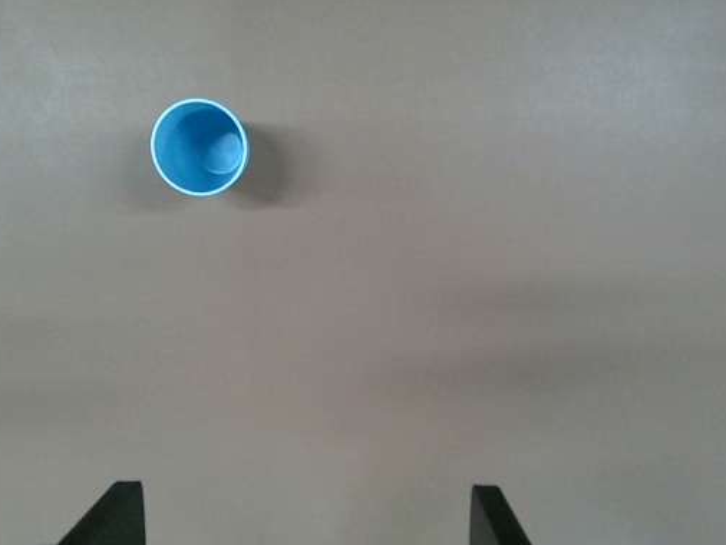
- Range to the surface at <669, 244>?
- 24.3 inches.
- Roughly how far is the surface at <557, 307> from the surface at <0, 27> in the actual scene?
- 24.8 inches.
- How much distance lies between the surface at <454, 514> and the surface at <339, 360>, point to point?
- 9.5 inches.
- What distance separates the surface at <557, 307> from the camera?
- 24.5 inches.
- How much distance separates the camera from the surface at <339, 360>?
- 24.1 inches.
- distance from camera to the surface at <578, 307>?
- 24.5 inches.
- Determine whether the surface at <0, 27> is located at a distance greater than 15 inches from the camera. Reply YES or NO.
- YES.
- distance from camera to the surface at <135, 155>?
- 21.9 inches.
